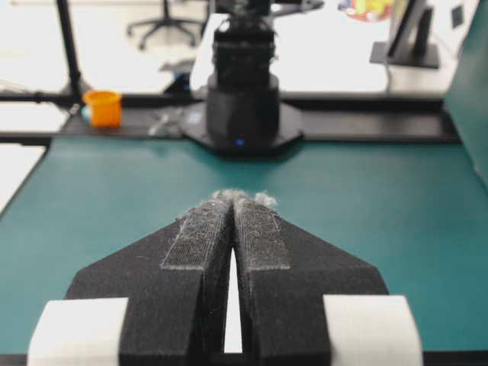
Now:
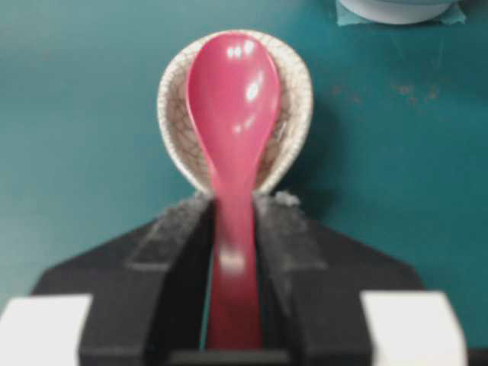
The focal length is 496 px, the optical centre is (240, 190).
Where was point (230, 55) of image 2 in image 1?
out of view
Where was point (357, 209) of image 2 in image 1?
out of view
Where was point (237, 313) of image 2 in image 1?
out of view
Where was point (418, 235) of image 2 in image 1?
out of view
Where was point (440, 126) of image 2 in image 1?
out of view
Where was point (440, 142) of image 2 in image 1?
out of view
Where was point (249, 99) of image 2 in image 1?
out of view
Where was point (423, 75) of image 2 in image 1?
out of view
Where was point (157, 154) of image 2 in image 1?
out of view
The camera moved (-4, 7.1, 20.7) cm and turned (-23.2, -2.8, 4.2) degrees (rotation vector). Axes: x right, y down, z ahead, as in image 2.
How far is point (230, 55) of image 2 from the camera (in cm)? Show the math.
Same point in image 1: out of view, so can't triangulate
Estimated depth ≈ 20.5 cm
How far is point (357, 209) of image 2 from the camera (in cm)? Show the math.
Same point in image 1: out of view, so can't triangulate
Estimated depth ≈ 20.1 cm
